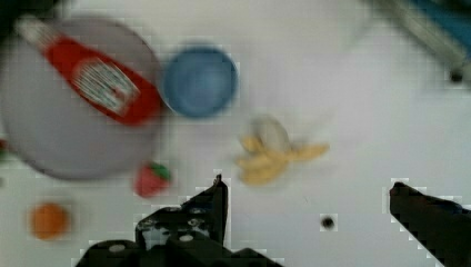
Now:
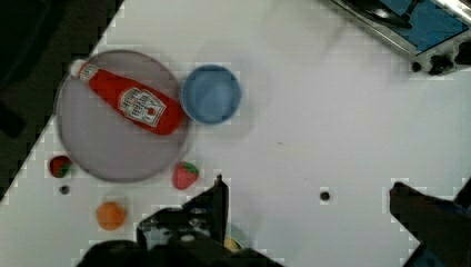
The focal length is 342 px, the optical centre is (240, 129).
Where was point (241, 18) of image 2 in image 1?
out of view
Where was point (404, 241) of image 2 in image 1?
out of view
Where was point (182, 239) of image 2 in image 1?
on the gripper
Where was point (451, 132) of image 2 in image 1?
out of view
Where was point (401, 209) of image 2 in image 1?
on the gripper
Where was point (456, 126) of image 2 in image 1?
out of view
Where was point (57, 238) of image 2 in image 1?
out of view
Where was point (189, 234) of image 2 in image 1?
on the gripper
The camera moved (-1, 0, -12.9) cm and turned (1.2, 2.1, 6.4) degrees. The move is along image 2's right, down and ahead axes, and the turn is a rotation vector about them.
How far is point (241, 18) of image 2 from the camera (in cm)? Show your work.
In image 1: out of view, so can't triangulate
Estimated depth ~ 64.4 cm
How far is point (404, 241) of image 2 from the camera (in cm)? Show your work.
In image 1: out of view, so can't triangulate
Estimated depth ~ 65.1 cm
